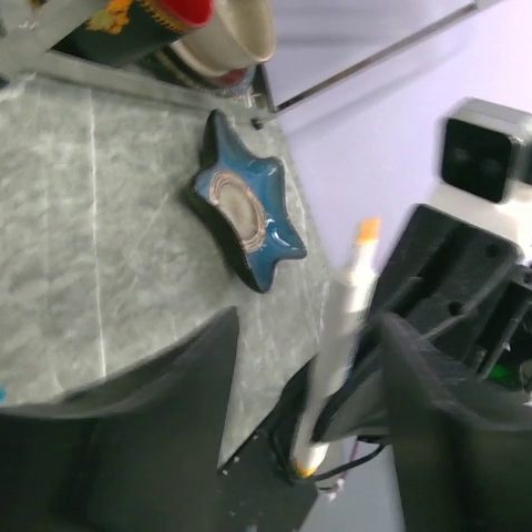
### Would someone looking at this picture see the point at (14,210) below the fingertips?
no

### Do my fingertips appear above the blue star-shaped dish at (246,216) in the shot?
no

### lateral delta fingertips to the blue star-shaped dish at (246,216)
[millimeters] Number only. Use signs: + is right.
-102

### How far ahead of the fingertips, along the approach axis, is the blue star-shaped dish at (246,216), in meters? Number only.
0.321

